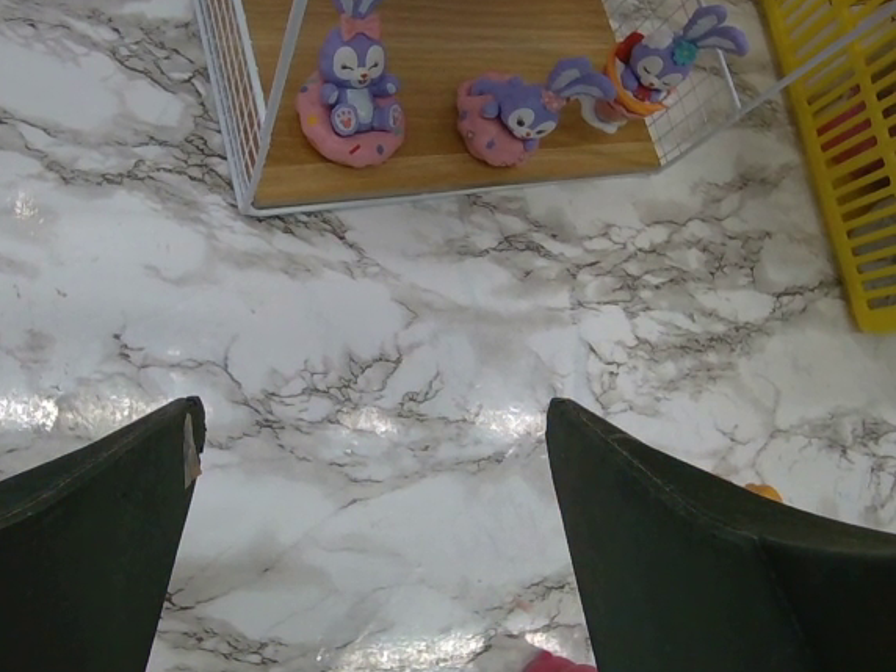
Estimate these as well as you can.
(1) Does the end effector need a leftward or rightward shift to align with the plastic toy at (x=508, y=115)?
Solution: Right, as far as I can tell.
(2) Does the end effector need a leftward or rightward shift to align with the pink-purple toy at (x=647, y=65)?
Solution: Right, as far as I can tell.
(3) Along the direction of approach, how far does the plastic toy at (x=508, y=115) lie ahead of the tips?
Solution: Approximately 233 millimetres.
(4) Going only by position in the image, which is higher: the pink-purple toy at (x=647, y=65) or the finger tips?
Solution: The pink-purple toy at (x=647, y=65) is higher in the image.
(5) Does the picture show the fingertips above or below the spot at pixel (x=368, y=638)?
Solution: In the picture, the fingertips are above the spot at pixel (x=368, y=638).
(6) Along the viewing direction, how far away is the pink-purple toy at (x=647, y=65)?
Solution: Depth: 364 millimetres.
